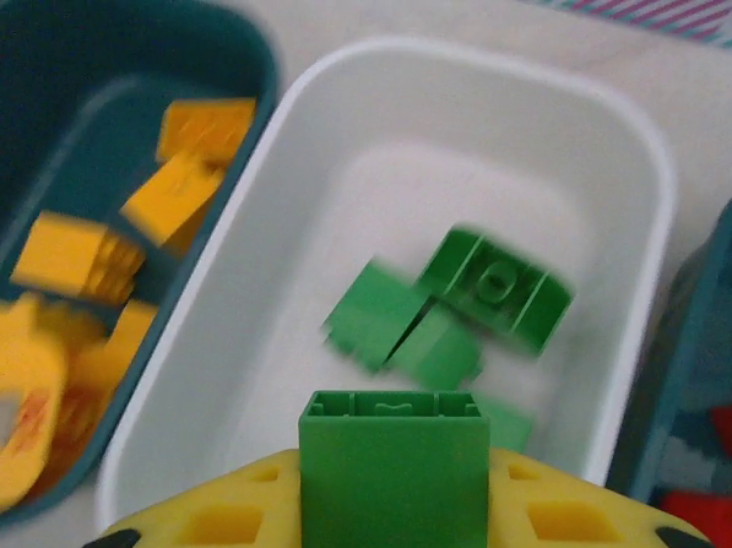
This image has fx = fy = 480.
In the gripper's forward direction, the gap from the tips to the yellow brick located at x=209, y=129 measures 7.7 inches.
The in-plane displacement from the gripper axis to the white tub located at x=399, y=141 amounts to 0.2 inches to the right and 1.3 inches up.
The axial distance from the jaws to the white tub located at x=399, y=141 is 7.6 inches.
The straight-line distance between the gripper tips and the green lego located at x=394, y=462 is 0.7 inches.
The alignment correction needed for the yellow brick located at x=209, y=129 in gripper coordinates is 3.8 inches to the left and 1.6 inches up.
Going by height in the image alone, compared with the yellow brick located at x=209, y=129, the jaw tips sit lower.
